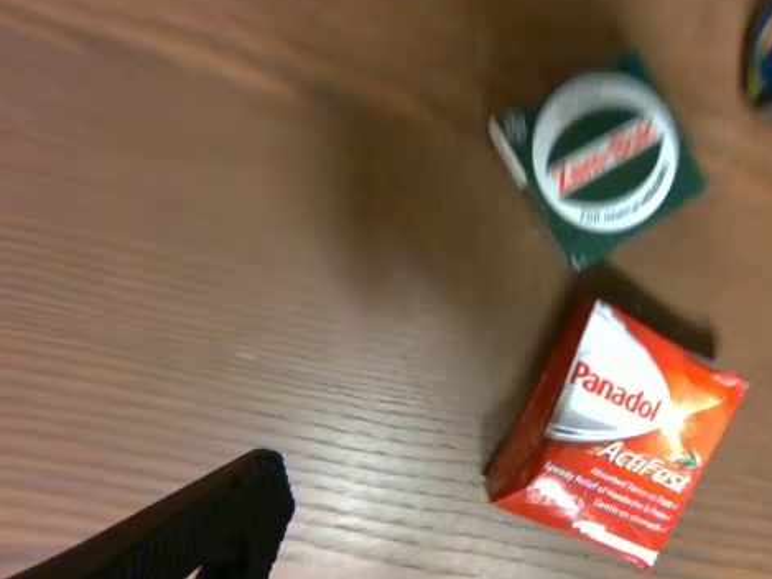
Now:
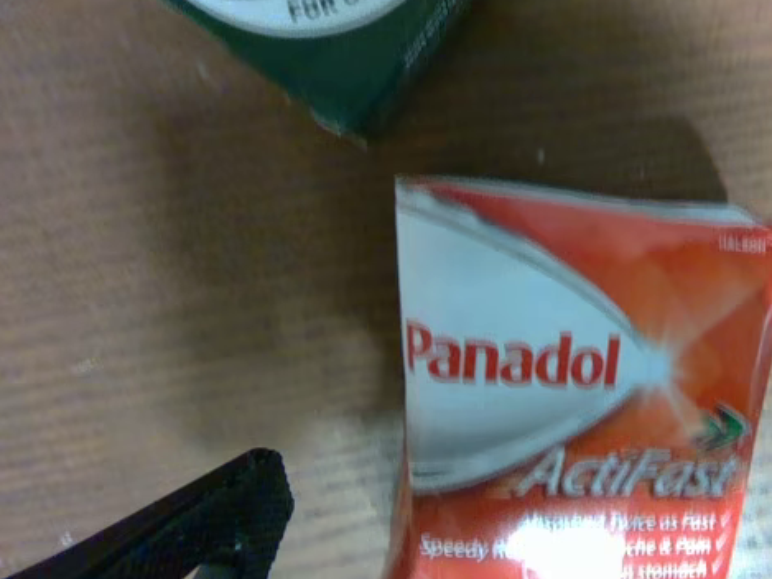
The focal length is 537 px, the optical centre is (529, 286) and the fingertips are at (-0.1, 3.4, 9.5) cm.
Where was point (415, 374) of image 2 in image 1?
[574, 384]
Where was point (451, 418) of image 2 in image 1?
[583, 409]
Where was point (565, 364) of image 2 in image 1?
[637, 404]
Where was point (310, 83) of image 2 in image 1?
[574, 246]
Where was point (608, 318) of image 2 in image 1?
[662, 391]
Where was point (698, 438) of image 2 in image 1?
[678, 461]
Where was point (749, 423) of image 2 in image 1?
[700, 462]
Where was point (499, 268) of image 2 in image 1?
[627, 353]
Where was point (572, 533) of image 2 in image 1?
[610, 484]
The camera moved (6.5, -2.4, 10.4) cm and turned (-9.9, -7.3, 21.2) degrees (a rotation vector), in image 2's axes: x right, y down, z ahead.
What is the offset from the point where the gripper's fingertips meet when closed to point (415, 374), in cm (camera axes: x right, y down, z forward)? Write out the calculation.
Same point in image 1: (574, 384)
Lens distortion: small
Without the rotation = (574, 384) rotated by (9.9, 7.3, -21.2) degrees = (657, 258)
Parallax in x = 657 − 415 = 242 px
Pixels from centre = 657 − 529 = 128 px
Depth = (focal length × move right − pixels from centre × move ahead) ÷ parallax = (537 × 6.5 − 128 × 10.4) ÷ 242 = (3490.5 − 1331.2) ÷ 242 = 2159.3 ÷ 242 = 8.9 cm
Right of the camera = (x − centre x) × depth ÷ focal length = (415 − 529) × 8.9 ÷ 537 = -1.9 cm
Down from the camera = (y − centre y) × depth ÷ focal length = (374 − 286) × 8.9 ÷ 537 = 1.5 cm
Offset = (right, down, depth) − fingertips = (-1.9, 1.5, 8.9) − (-0.1, 3.4, 9.5) = (-1.8, -1.9, -0.6) cm
Between the fingers? no
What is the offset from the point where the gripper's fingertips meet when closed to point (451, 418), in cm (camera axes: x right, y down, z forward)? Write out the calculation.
Same point in image 1: (583, 409)
Lens distortion: small
Without the rotation = (583, 409) rotated by (9.9, 7.3, -21.2) degrees = (675, 278)
Parallax in x = 675 − 451 = 224 px
Pixels from centre = 675 − 529 = 146 px
Depth = (focal length × move right − pixels from centre × move ahead) ÷ parallax = (537 × 6.5 − 146 × 10.4) ÷ 224 = (3490.5 − 1518.4) ÷ 224 = 1972.1 ÷ 224 = 8.8 cm
Right of the camera = (x − centre x) × depth ÷ focal length = (451 − 529) × 8.8 ÷ 537 = -1.3 cm
Down from the camera = (y − centre y) × depth ÷ focal length = (418 − 286) × 8.8 ÷ 537 = 2.2 cm
Offset = (right, down, depth) − fingertips = (-1.3, 2.2, 8.8) − (-0.1, 3.4, 9.5) = (-1.2, -1.2, -0.7) cm
Between the fingers? maybe
